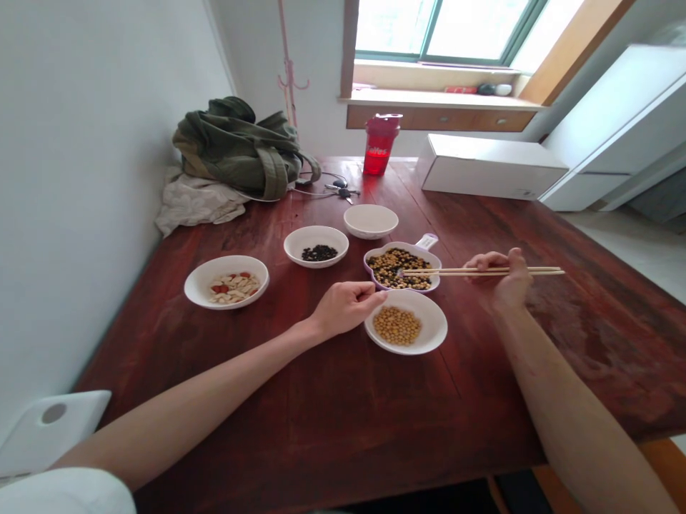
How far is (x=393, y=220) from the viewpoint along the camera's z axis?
0.48m

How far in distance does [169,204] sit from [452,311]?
64.5cm

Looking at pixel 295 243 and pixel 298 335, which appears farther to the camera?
pixel 295 243

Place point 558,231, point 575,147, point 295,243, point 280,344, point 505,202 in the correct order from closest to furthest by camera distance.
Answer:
1. point 280,344
2. point 295,243
3. point 558,231
4. point 505,202
5. point 575,147

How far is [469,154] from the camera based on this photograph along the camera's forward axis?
59.2 cm

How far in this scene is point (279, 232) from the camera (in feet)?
1.68

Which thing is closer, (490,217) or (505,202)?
(490,217)

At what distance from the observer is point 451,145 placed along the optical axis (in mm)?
629

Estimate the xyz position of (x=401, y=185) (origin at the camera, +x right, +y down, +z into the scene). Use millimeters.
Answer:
(179, -293, 690)

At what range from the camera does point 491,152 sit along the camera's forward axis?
0.61 metres

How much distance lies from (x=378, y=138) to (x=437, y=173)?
211mm

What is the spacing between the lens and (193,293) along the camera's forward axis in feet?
1.13

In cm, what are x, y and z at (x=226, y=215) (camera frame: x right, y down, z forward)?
(-26.9, -12.8, 52.1)

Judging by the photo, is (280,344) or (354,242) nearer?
(280,344)

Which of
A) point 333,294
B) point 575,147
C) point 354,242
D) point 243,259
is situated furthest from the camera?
point 575,147

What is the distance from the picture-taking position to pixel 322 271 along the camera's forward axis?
1.461 ft

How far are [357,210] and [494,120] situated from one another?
2022 mm

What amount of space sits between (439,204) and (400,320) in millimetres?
457

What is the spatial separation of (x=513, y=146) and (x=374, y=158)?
426mm

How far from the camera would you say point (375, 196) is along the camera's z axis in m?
0.65

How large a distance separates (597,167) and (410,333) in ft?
7.75

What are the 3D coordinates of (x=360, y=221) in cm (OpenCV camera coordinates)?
(3.5, -9.8, 47.2)

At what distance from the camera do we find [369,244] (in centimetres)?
49.9
